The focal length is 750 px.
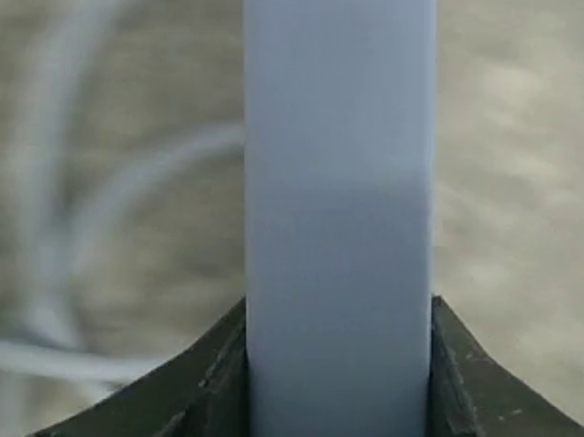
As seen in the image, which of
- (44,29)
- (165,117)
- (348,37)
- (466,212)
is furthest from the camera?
(466,212)

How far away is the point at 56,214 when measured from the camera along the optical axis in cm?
20.8

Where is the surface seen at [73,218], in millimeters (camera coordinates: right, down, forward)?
(-59, 0, 211)

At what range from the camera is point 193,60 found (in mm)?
215

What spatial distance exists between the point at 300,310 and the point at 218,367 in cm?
1.4

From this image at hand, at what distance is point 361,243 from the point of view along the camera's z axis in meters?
0.10

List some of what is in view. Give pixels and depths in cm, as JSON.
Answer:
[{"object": "strip", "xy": [340, 142], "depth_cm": 9.9}]

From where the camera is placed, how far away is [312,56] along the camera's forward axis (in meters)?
0.10

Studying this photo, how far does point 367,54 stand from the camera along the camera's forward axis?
97mm

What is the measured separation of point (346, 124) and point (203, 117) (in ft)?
0.42

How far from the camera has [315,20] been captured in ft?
0.32

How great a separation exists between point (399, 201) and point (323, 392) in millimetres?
29

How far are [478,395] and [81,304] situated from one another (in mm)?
151

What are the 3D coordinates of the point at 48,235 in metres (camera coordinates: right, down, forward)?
(-0.065, 0.005, 0.209)

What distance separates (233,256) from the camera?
23.7 cm

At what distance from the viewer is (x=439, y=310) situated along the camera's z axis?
0.13 metres

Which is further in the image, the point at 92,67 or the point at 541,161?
the point at 541,161

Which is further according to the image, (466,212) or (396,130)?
(466,212)
